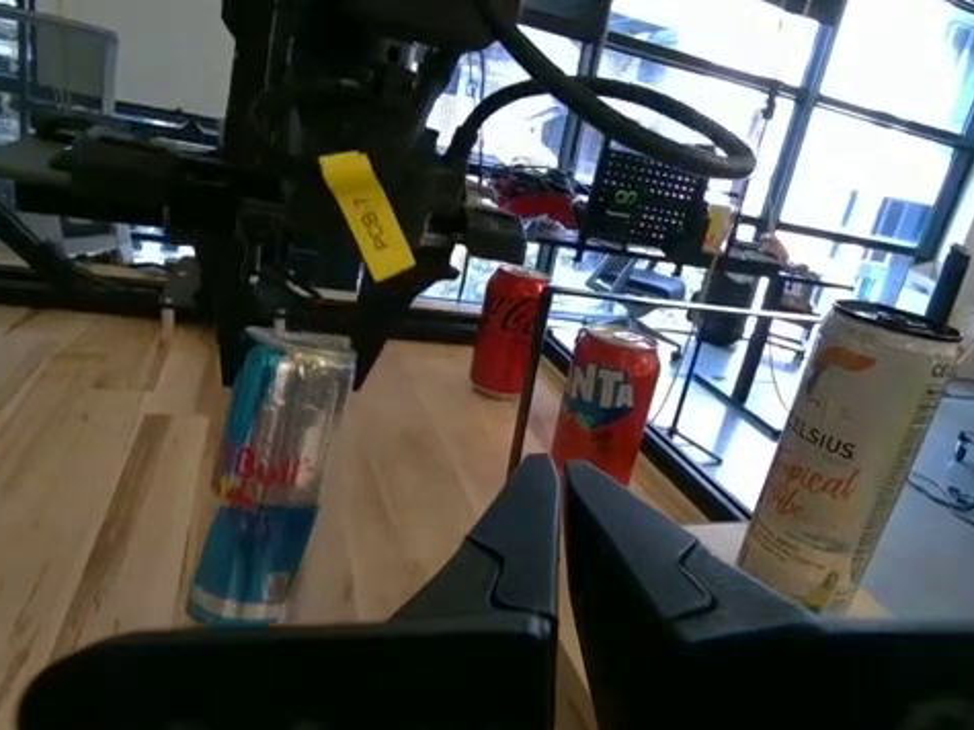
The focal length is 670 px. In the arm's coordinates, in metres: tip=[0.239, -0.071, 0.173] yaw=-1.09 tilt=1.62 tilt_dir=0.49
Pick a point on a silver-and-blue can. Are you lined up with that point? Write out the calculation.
Silver-and-blue can: at (296, 376)
Going straight down, the gripper lands: below the picture
Gap right in the picture ≈ -0.093 m
Gap up in the picture ≈ 0.170 m
Picture right, in the arm's axes = (cos(yaw), sin(yaw)) = (cos(-1.09), sin(-1.09)) = (0.462, -0.887)
Picture up, in the arm's axes = (-sin(yaw), cos(yaw)) = (0.887, 0.462)
Move = gap right × picture right + gap up × picture up = -0.093 × (0.462, -0.887) + 0.170 × (0.887, 0.462) = (0.108, 0.161) m
Target = tip + move = (0.239, -0.071) + (0.108, 0.161) = (0.347, 0.090) m
Length of the move = √(0.108² + 0.161²) = 0.194 m
Lined up (within 0.02 m)? 0.194 ≥ 0.02, so no
